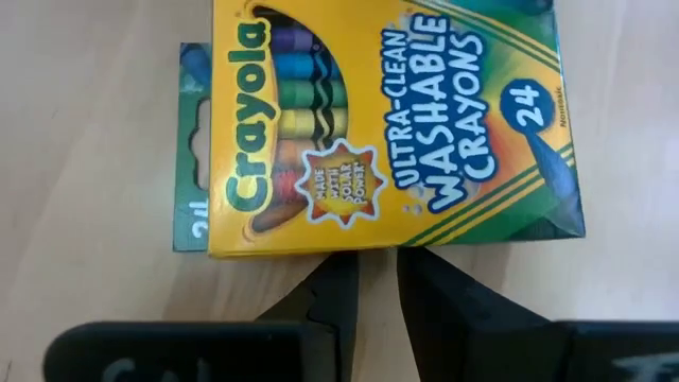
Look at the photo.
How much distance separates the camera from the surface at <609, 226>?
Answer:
11.3 cm or so.
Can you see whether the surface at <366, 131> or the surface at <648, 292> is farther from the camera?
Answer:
The surface at <648, 292> is farther.
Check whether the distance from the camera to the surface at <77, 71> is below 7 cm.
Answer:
No
